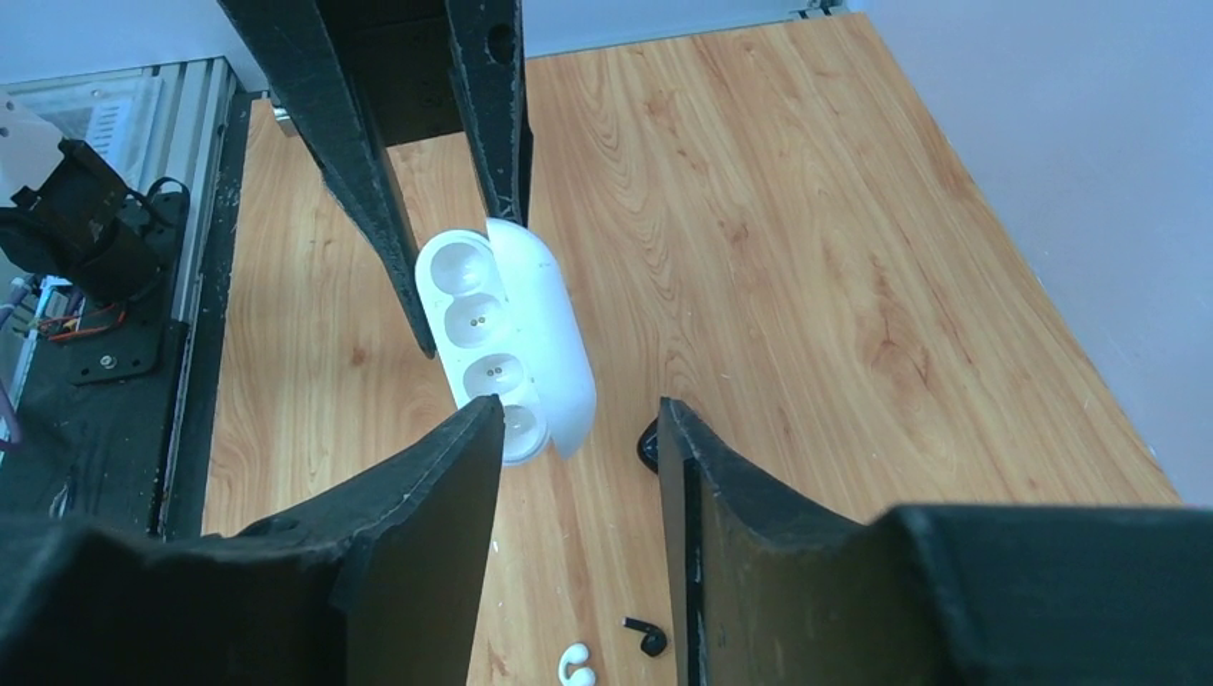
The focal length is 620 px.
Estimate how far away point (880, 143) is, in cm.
61.8
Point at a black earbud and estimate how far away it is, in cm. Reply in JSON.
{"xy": [654, 642], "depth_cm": 39.8}
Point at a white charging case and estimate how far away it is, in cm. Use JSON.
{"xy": [491, 282], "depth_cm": 16.1}
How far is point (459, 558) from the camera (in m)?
0.106
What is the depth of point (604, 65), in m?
0.683
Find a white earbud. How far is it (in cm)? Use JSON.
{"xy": [578, 653], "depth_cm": 39.6}
